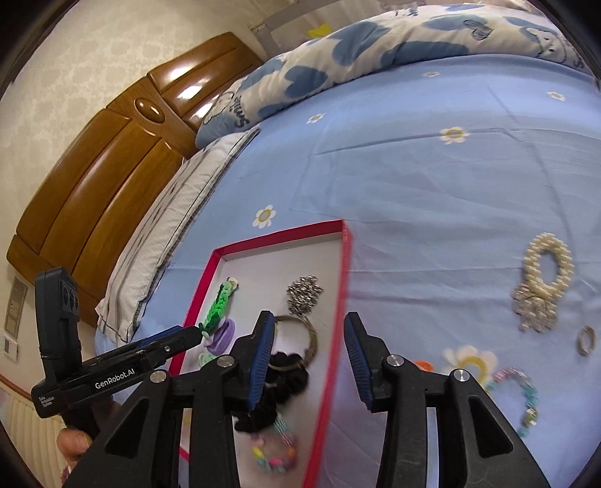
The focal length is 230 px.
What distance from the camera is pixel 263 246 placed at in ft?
1.01

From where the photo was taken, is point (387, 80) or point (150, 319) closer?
point (150, 319)

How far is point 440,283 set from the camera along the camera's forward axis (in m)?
0.17

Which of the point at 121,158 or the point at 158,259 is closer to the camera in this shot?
the point at 158,259

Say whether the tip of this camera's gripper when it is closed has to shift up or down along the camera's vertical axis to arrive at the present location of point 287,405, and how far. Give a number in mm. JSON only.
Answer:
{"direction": "down", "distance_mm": 93}

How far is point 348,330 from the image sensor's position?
0.361 feet

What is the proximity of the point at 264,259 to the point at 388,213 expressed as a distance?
16.5 cm

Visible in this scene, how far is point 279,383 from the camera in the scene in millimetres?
172

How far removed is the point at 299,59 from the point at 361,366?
83.7 centimetres

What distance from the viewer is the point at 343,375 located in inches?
6.75

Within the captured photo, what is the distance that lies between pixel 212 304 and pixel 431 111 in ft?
1.53

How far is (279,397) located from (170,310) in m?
0.30

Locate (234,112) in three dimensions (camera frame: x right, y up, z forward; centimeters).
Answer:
(-25.8, 52.6, 68.5)

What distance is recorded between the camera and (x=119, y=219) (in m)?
0.67

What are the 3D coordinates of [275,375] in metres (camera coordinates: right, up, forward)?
(-0.026, -0.101, 0.181)

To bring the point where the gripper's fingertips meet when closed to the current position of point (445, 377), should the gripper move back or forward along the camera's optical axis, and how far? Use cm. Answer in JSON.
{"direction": "back", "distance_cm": 6.0}

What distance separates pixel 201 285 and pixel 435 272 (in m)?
0.29

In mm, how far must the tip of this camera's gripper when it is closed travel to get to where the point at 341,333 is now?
72

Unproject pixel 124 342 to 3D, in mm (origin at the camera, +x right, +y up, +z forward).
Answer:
(-412, -191, 380)

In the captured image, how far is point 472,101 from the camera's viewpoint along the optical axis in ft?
0.83

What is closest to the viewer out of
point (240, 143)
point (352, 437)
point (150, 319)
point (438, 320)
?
point (352, 437)

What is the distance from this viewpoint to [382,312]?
0.616ft

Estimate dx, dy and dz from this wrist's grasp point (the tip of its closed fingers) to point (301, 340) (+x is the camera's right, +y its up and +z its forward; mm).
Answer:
(-5, -41, 80)

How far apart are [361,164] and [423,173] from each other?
97 mm

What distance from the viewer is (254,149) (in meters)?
0.57

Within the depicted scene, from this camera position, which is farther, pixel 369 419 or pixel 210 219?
pixel 210 219

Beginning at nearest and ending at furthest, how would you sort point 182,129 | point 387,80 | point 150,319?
point 150,319, point 387,80, point 182,129
